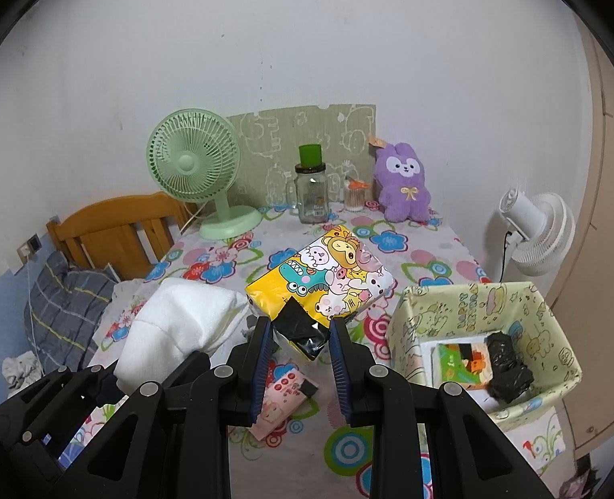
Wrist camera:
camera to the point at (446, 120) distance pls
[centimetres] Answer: 55.7 cm
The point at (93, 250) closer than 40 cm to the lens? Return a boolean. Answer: false
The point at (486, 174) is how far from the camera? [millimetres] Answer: 623 mm
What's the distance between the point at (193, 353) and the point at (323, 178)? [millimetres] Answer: 500 mm
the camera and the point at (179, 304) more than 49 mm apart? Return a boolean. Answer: true
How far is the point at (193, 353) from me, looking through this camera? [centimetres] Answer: 11.2 cm
